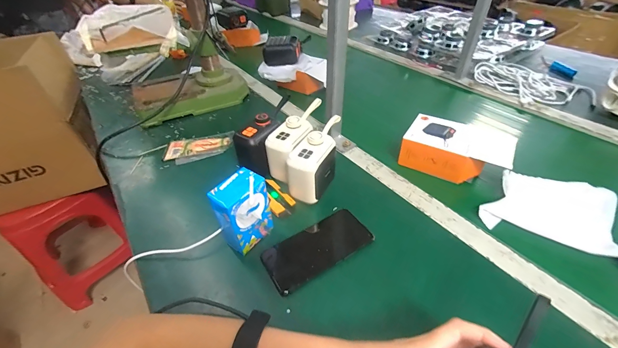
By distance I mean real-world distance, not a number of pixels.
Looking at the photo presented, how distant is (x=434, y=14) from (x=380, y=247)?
1.143 meters

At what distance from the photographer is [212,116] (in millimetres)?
728

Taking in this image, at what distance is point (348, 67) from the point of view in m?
1.341

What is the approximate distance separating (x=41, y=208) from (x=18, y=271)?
0.729m

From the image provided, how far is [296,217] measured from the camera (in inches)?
18.19

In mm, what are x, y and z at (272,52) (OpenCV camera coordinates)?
(-98, -325, 763)

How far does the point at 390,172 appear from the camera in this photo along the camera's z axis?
1.747 feet

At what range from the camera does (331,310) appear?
0.348m

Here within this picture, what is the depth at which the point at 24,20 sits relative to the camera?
4.048ft

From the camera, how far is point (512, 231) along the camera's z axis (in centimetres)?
52.6

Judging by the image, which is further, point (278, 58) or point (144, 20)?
point (278, 58)

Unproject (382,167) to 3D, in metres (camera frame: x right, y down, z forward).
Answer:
(0.140, -0.013, 0.545)

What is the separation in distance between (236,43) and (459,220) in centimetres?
102.1

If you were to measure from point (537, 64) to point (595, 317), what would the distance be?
87.8cm

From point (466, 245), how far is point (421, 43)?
2.532ft

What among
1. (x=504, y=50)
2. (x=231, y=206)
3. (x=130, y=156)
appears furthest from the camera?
(x=504, y=50)

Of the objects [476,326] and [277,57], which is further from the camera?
[277,57]

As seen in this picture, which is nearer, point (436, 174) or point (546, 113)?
point (436, 174)

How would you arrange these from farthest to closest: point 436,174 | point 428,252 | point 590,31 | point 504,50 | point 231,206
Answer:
1. point 590,31
2. point 504,50
3. point 436,174
4. point 428,252
5. point 231,206

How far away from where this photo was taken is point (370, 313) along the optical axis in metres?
0.342

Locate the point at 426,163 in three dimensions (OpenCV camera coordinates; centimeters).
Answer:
(21.5, -1.8, 51.7)

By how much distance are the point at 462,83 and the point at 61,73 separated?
1.385 meters

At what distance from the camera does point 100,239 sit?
1.549m
